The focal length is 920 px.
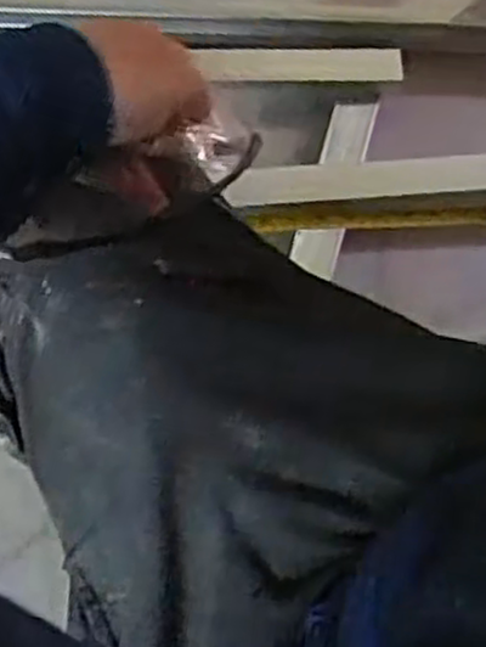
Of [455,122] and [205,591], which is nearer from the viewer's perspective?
[205,591]

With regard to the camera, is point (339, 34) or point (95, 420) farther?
point (339, 34)

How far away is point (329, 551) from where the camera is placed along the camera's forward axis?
485mm

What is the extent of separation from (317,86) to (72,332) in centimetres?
60.6

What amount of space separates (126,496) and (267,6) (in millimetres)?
710

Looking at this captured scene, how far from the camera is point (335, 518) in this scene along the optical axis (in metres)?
0.486

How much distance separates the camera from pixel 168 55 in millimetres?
399

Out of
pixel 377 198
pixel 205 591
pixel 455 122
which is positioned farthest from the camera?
pixel 455 122

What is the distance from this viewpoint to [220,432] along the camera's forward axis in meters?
0.483

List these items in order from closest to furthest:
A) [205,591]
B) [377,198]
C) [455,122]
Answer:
[205,591], [377,198], [455,122]

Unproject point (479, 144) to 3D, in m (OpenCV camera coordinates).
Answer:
(0.274, -0.208, 1.059)

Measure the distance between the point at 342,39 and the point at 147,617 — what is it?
0.747 metres

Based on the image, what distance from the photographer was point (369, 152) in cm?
102.7

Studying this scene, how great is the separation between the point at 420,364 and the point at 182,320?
5.23 inches

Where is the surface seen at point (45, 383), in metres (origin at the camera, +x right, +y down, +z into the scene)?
(-0.110, 0.033, 0.509)

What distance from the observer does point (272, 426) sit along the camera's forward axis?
1.590 ft

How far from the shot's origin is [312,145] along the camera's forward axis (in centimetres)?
103.4

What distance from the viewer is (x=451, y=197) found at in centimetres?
96.3

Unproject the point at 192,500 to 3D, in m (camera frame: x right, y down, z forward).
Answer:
(-0.026, 0.091, 0.484)

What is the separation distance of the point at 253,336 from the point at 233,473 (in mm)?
73

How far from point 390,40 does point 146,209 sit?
689mm

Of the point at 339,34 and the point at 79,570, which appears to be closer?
the point at 79,570

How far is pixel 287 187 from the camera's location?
3.138ft
